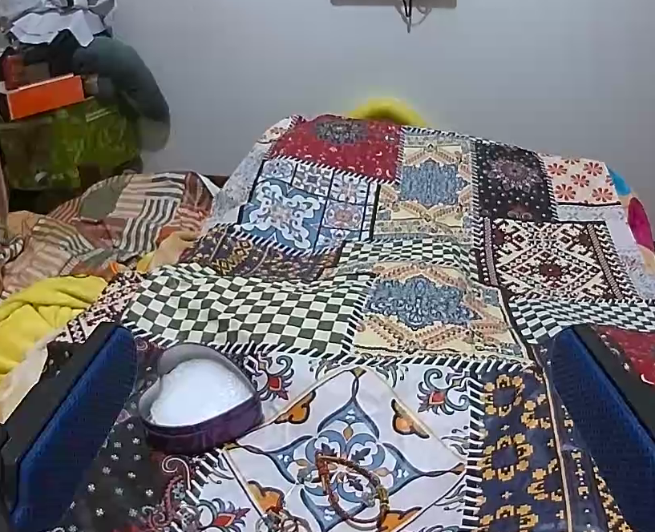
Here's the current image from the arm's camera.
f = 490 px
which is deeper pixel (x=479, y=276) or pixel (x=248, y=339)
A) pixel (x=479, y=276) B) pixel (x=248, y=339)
A)
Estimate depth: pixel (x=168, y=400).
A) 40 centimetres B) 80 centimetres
A)
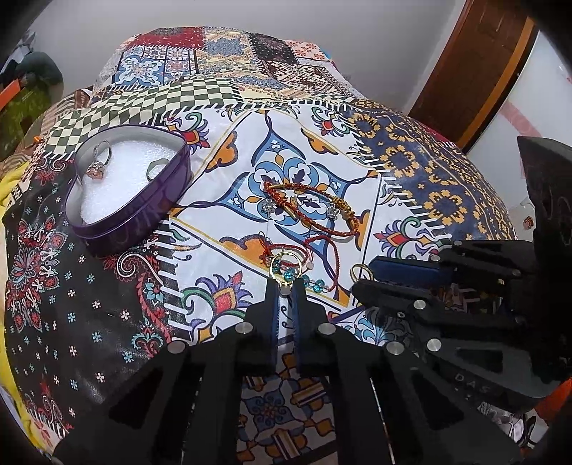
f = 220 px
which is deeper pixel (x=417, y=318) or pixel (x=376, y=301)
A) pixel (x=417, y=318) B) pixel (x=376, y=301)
B)
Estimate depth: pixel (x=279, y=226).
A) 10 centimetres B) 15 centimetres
B)
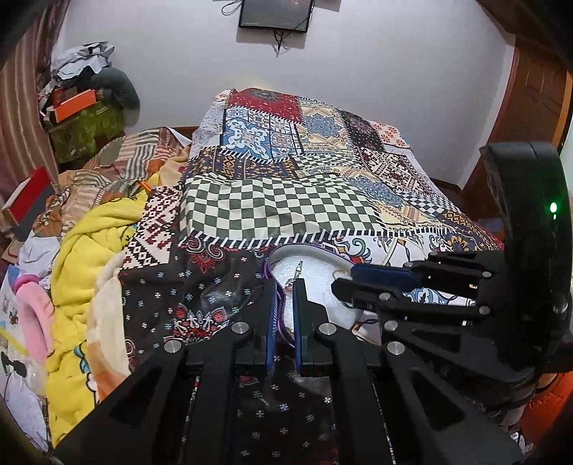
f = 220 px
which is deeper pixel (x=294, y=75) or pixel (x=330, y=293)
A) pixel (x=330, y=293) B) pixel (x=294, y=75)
B)
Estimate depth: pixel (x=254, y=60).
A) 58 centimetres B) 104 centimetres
B)
